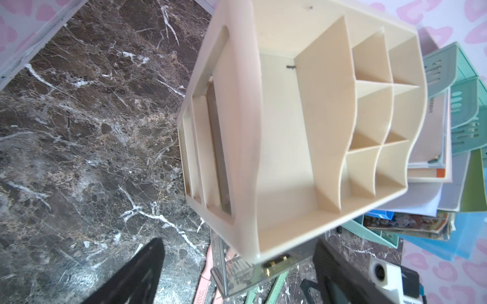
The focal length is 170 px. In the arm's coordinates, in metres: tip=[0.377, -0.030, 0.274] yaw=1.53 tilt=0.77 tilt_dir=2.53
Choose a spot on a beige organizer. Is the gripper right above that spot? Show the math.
Beige organizer: pixel (303, 110)
Going straight down, the gripper lands at: (173, 200)
Error right in the image ≈ 0.081 m
Error up in the image ≈ 0.097 m
Image right, in the arm's axes = (cos(yaw), sin(yaw)) = (cos(1.53), sin(1.53)) = (0.041, 0.999)
Image up, in the arm's axes = (-sin(yaw), cos(yaw)) = (-0.999, 0.041)
Move = error right × image right + error up × image up = 0.081 × (0.041, 0.999) + 0.097 × (-0.999, 0.041) = (-0.094, 0.085) m
Goal = tip + move = (0.377, -0.030) + (-0.094, 0.085) = (0.283, 0.055) m
Distance to move = √((-0.094)² + 0.085²) = 0.127 m
Lined up (within 0.02 m)? 0.127 ≥ 0.02, so no
